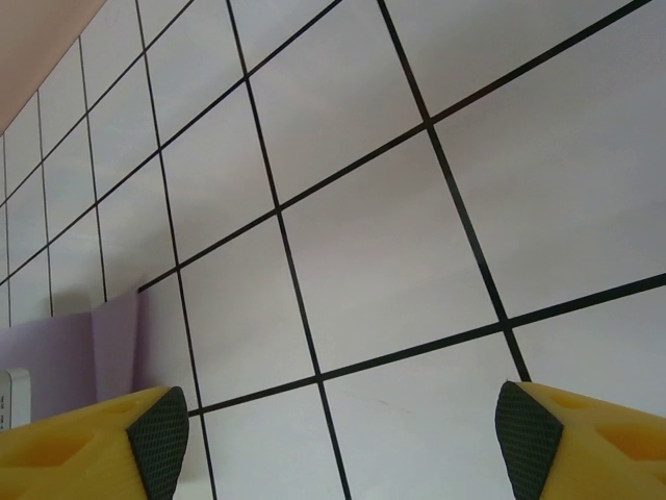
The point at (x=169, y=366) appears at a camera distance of 29.0cm.
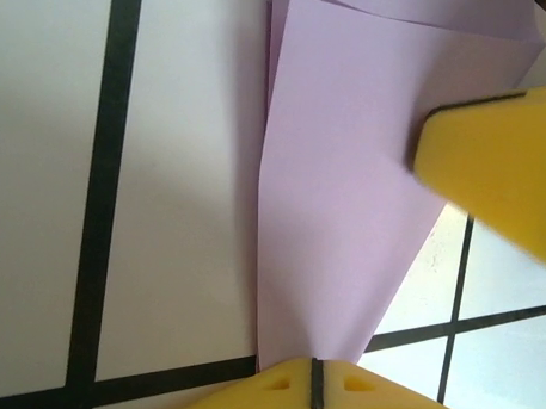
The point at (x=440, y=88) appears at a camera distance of 11.0cm.
